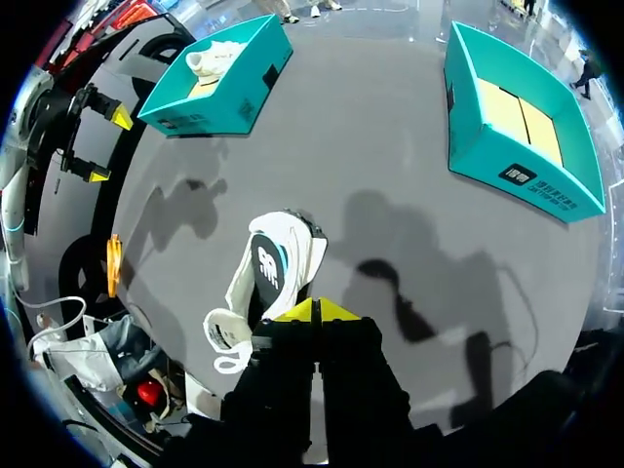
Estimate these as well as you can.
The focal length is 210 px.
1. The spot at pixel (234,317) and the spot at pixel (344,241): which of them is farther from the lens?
The spot at pixel (344,241), I'd say.
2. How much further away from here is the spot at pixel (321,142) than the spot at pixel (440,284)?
The spot at pixel (321,142) sits 3.3 inches further back.
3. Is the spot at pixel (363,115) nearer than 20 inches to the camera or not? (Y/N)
Y
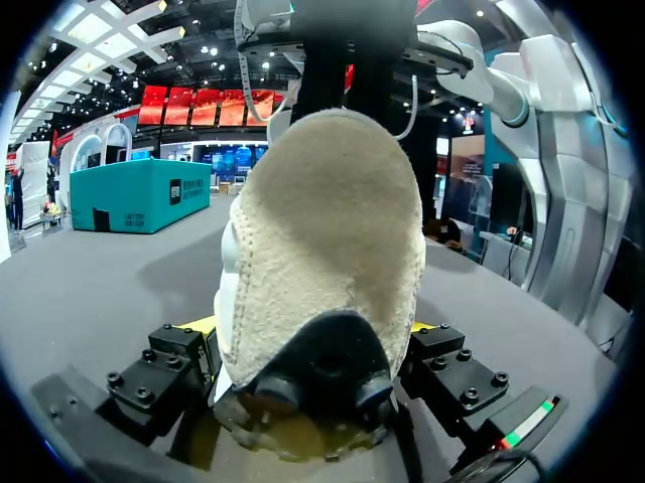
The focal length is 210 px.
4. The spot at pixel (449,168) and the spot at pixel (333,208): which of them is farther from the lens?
The spot at pixel (449,168), I'd say.
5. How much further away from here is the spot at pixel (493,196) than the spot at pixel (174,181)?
The spot at pixel (493,196) sits 22.8 inches further back.
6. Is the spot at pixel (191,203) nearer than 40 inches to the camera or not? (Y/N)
Y
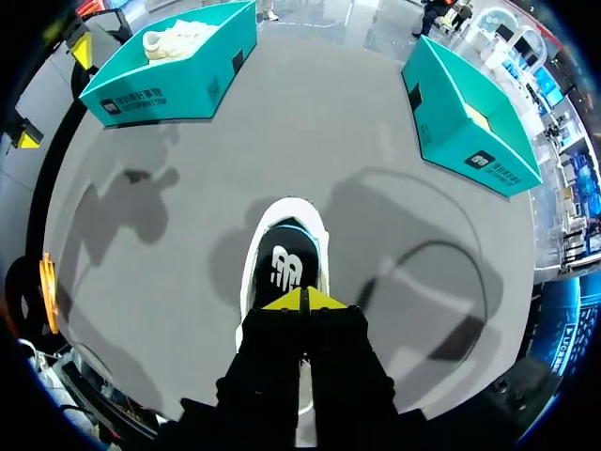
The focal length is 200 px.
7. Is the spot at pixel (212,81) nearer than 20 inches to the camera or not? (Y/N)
Y
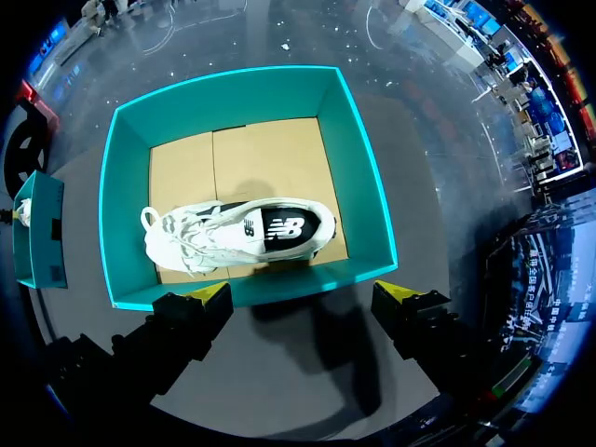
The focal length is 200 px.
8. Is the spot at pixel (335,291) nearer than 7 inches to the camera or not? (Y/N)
N
